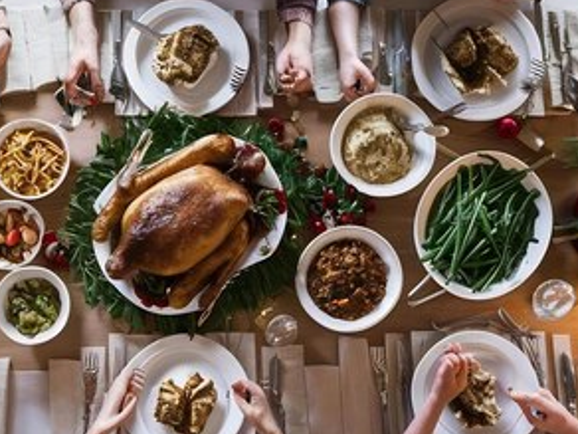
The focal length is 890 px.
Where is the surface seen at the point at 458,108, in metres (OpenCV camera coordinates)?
(0.36, -0.24, 2.00)

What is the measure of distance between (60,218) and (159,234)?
31 cm

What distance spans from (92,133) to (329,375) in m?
0.74

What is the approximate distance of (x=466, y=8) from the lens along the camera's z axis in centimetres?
207

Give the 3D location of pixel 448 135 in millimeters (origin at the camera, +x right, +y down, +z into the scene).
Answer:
(352, -181, 2056)

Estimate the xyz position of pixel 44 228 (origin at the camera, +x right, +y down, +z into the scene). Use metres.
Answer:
(-0.53, 0.03, 1.88)

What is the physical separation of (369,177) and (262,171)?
27 cm

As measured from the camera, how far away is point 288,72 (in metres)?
1.97

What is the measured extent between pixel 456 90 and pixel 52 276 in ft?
3.19

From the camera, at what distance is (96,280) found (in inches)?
73.0

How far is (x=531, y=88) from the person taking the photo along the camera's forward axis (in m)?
2.04

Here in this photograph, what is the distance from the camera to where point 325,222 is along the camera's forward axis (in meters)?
1.96

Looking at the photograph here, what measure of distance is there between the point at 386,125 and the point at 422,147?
0.30 feet

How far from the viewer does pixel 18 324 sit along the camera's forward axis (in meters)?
1.84

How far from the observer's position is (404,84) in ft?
6.73

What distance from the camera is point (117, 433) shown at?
1.86 m

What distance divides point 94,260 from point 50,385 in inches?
11.2

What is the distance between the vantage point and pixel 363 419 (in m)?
1.93
